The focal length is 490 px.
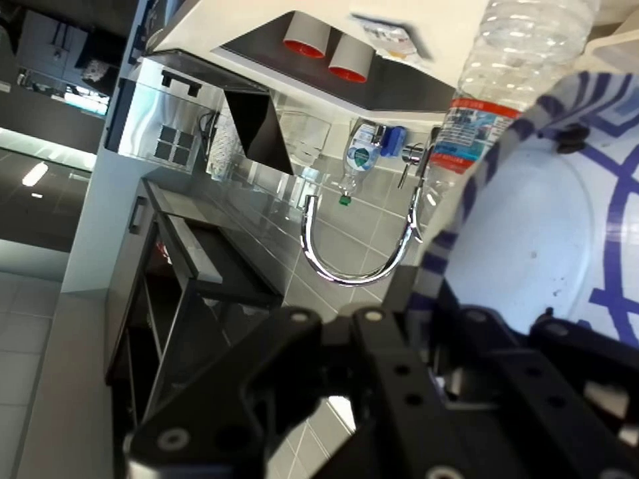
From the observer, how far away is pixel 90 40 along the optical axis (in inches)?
181.93

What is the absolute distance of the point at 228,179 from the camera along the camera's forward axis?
9.078ft

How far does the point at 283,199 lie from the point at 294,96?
2.211ft

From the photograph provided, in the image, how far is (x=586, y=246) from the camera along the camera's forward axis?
0.206 m

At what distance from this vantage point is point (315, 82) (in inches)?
45.38

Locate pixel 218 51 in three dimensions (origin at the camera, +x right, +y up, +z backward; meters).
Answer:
(-0.222, 0.415, -1.079)

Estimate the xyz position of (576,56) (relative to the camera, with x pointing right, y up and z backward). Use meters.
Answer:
(0.149, 0.106, -0.284)

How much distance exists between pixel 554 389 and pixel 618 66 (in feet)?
1.072

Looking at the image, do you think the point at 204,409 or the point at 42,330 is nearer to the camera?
the point at 204,409

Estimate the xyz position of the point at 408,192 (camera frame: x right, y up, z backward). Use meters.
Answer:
(0.211, 0.112, -1.160)

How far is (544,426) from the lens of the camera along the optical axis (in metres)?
0.084

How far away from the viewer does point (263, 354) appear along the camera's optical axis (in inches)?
4.32

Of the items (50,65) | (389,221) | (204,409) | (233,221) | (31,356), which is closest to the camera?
(204,409)

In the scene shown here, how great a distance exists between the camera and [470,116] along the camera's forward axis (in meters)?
0.288

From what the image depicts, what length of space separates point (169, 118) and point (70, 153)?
2.025 metres

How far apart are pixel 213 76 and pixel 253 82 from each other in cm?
17.2

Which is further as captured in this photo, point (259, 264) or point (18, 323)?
point (18, 323)

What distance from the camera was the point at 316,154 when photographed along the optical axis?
5.484 feet

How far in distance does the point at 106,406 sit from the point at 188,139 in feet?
5.916

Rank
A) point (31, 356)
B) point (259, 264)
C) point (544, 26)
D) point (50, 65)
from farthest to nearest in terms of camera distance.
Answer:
1. point (50, 65)
2. point (31, 356)
3. point (259, 264)
4. point (544, 26)

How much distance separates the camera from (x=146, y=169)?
3722 mm

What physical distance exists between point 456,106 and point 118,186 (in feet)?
12.543

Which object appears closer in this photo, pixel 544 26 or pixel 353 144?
pixel 544 26
